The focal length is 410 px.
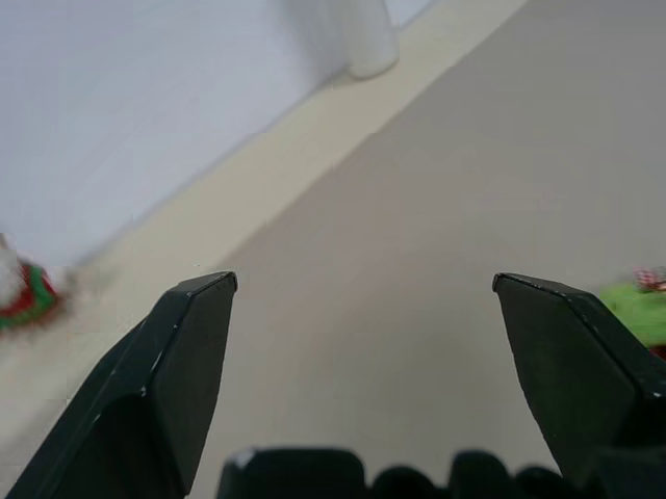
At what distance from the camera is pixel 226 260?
387mm

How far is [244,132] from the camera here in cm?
55.6

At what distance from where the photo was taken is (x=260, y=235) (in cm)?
39.4

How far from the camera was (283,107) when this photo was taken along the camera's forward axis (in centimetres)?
58.2

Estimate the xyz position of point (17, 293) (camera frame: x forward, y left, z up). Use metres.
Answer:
(0.326, 0.254, -0.034)

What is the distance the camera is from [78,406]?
0.191 ft

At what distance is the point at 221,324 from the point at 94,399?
0.034m

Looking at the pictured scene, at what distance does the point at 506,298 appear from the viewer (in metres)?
0.098

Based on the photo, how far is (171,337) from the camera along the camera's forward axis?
6.5cm

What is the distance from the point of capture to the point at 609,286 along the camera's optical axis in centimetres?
20.9

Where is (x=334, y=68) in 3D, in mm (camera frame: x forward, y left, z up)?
(620, -2, 279)

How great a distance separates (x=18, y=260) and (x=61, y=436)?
1.117ft

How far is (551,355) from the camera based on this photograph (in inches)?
3.04

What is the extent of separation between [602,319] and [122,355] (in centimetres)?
7.9

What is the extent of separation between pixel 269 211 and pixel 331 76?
0.306 meters

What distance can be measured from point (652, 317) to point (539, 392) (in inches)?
5.38

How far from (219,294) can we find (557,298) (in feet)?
0.220

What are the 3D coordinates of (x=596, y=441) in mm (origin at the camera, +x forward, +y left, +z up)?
(65, -42, -30)
